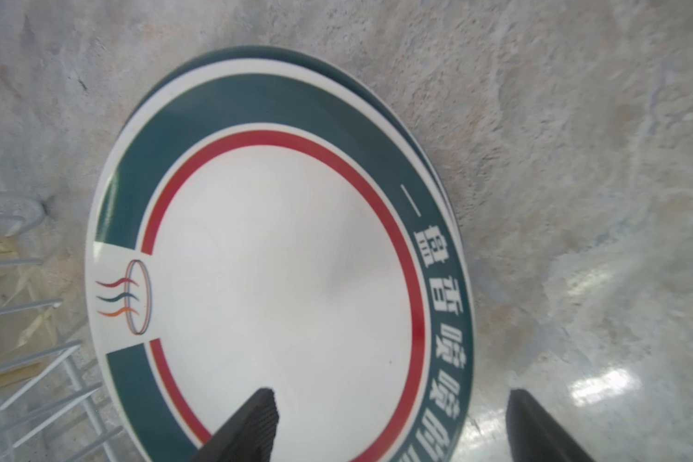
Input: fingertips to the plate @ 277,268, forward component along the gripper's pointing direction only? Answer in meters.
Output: 0.054
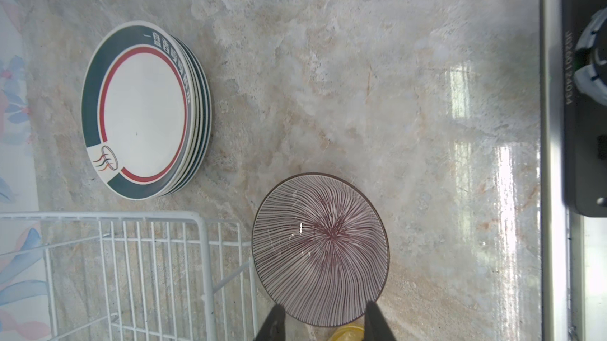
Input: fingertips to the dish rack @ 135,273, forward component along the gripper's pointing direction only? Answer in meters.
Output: 0.194
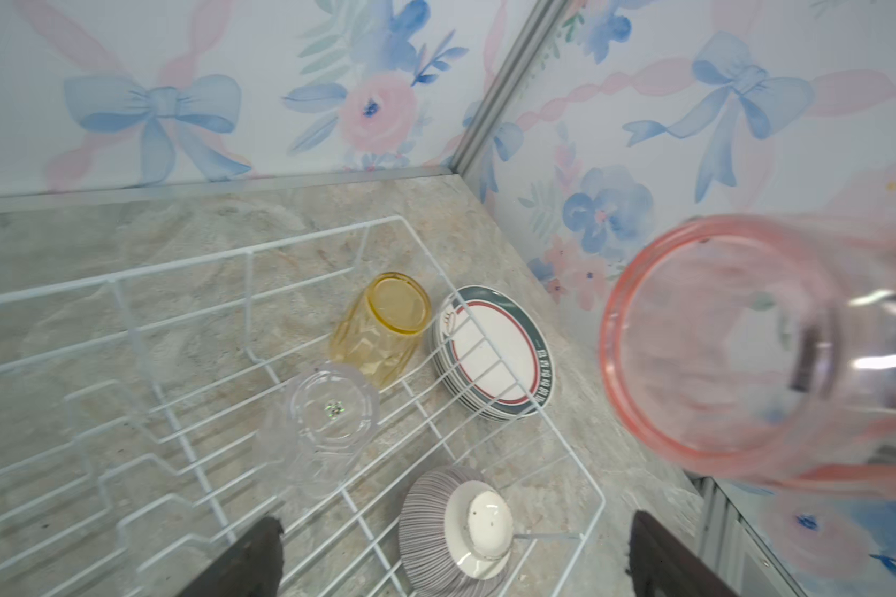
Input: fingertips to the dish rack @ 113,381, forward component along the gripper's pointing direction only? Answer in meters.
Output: 0.179
